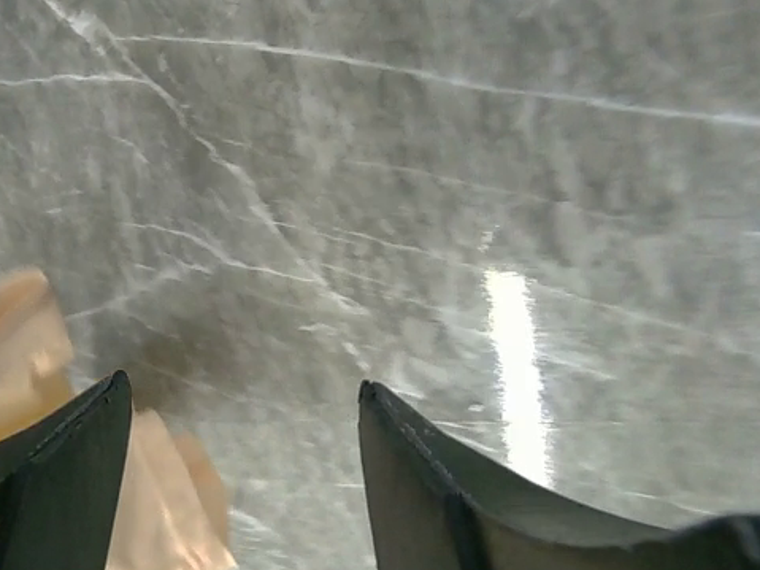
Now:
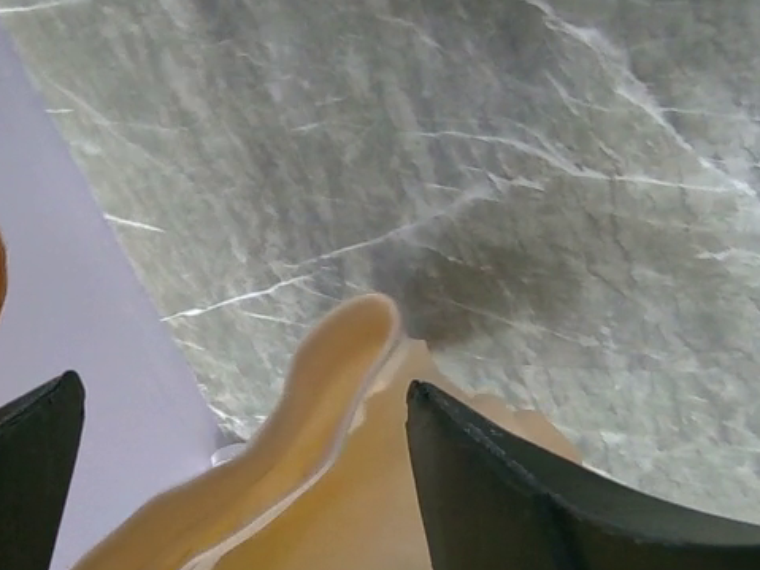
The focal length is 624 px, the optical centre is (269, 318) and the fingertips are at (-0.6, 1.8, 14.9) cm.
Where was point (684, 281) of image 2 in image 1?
[293, 347]
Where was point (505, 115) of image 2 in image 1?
[187, 216]
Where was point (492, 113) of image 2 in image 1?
[179, 214]
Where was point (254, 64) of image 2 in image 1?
[20, 156]
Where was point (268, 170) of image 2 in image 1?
[20, 244]
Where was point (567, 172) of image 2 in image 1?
[224, 262]
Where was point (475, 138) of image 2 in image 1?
[168, 232]
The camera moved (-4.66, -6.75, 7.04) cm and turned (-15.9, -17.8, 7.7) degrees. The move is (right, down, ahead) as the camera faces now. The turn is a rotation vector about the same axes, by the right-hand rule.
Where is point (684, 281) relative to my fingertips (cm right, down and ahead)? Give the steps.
Same point in image 1: (293, 347)
Lens distortion: small
With the camera's turn undone = (293, 347) rotated by (15.9, 17.8, -7.7) degrees = (492, 148)
Disparity in x = 492 - 684 = -192 px
Pixels from centre = 492 - 269 = 223 px
Depth = (focal length * move right - pixels from centre * move ahead) / disparity = (624 * (-4.66) - 223 * 7.04) / (-192) = (-2907.84 - 1569.92) / (-192) = -4477.76 / (-192) = 23.3 cm
Right of the camera ≈ 15.7 cm
Down from the camera ≈ -1.4 cm
Offset = (right, down, depth) - fingertips = (15.7, -1.4, 23.3) - (-0.6, 1.8, 14.9) = (16.3, -3.2, 8.4) cm
Would the fingertips close on that exact spot? no
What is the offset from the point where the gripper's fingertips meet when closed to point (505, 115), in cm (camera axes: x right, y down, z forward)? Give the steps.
Same point in image 1: (187, 216)
Lens distortion: small
With the camera's turn undone = (187, 216) rotated by (15.9, 17.8, -7.7) degrees = (358, 23)
Disparity in x = 358 - 505 = -147 px
Pixels from centre = 358 - 269 = 89 px
Depth = (focal length * move right - pixels from centre * move ahead) / disparity = (624 * (-4.66) - 89 * 7.04) / (-147) = (-2907.84 - 626.56) / (-147) = -3534.4 / (-147) = 24.0 cm
Right of the camera = (x - centre x) * depth / focal length = (505 - 269) * 24.0 / 624 = 9.1 cm
Down from the camera = (y - centre y) * depth / focal length = (115 - 318) * 24.0 / 624 = -7.8 cm
Offset = (right, down, depth) - fingertips = (9.1, -7.8, 24.0) - (-0.6, 1.8, 14.9) = (9.7, -9.6, 9.1) cm
Would the fingertips close on that exact spot? no
